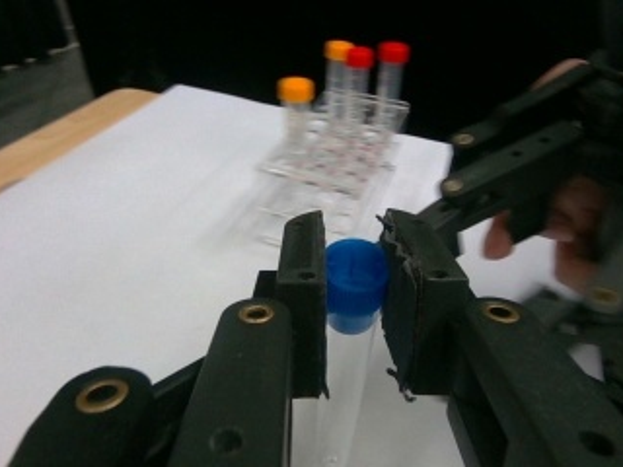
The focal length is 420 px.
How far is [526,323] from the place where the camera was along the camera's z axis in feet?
0.218

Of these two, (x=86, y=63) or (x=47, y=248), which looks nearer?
(x=47, y=248)

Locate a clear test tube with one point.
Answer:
(351,351)

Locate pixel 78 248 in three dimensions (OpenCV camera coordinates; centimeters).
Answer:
(-18.4, 1.2, 33.2)

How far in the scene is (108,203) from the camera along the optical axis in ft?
1.233

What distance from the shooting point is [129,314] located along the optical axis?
0.942 feet

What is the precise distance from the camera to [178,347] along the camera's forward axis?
0.270 meters

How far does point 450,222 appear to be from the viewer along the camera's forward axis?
0.141 metres

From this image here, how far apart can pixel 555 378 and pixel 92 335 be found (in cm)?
28.3

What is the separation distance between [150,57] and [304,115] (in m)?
1.294

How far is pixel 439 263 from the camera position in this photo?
0.075 m

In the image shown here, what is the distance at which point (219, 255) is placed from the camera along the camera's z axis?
33.4 cm

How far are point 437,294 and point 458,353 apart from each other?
0.033 ft

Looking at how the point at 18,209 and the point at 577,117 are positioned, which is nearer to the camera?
the point at 577,117

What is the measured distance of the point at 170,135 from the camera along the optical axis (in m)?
0.473

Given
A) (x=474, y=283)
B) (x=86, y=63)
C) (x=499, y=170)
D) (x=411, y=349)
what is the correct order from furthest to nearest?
(x=86, y=63) → (x=474, y=283) → (x=499, y=170) → (x=411, y=349)

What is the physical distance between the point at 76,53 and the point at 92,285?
2.455m

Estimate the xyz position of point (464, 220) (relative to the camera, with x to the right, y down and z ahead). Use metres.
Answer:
(0.053, -0.004, 0.147)
